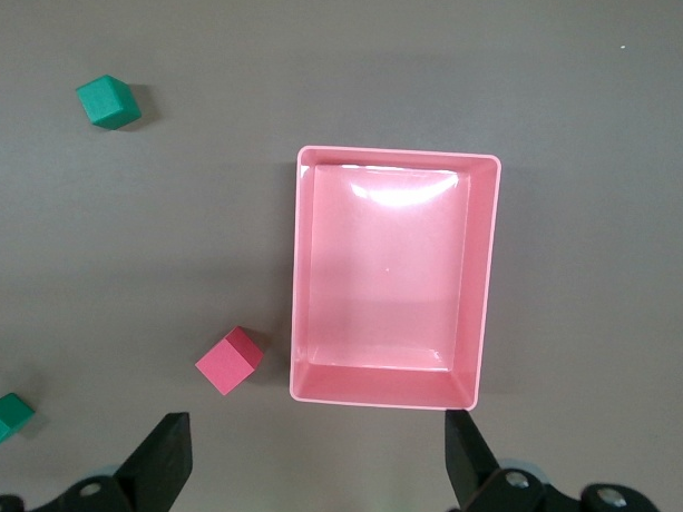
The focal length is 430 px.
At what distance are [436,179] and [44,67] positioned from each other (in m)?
0.57

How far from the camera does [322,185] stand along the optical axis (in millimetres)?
610

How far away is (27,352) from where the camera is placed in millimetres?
667

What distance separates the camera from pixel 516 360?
632 millimetres

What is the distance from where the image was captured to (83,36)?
23.60 inches

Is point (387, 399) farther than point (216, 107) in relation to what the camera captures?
No

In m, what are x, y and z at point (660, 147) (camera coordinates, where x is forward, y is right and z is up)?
(0.582, 0.437, 0.149)

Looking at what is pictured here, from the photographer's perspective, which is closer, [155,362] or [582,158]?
[582,158]

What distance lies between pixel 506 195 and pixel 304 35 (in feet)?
1.16

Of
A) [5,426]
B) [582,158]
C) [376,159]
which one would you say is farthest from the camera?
[5,426]

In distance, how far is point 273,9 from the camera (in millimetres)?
583

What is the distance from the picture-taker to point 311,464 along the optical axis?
67.0 cm

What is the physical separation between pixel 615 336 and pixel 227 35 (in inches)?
27.49

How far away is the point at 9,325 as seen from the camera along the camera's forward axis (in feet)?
2.17

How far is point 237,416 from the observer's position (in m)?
0.67

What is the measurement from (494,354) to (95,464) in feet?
2.15

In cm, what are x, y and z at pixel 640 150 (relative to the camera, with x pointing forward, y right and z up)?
(58.4, 41.1, 14.5)
